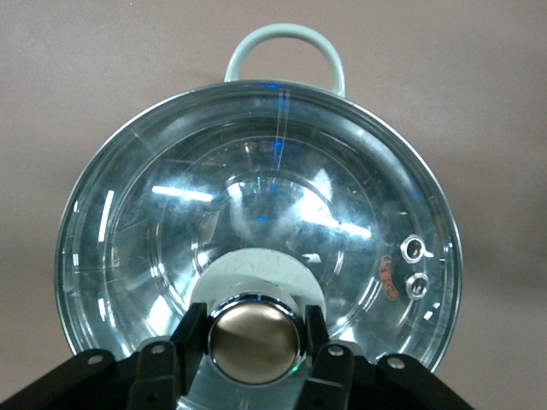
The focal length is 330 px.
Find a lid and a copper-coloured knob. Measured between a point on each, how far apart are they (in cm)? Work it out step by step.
Lid: at (256, 196), depth ≈ 20.6 cm
Copper-coloured knob: at (255, 347), depth ≈ 14.2 cm
Difference across the image ≈ 6.7 cm
Depth difference = 20.6 − 14.2 = 6.4 cm
Total distance = √(difference across the image² + depth difference²) = √(6.7² + 6.4²) = 9.3 cm
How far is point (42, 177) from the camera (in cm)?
32.6
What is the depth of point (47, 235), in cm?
33.6
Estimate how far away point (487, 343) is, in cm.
34.6
